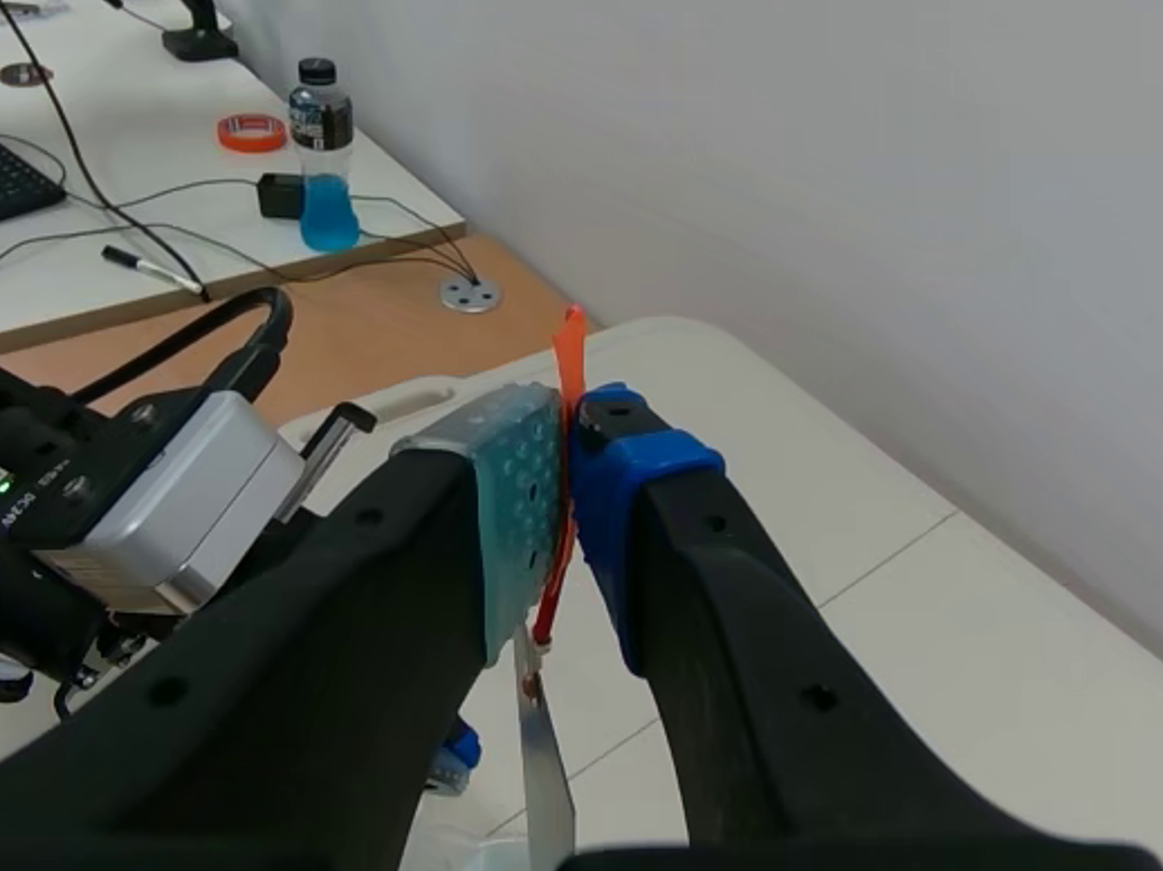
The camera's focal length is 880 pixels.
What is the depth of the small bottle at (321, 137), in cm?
103.2
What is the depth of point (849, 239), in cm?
74.7
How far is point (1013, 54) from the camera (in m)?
0.59
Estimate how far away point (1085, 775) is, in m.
0.46
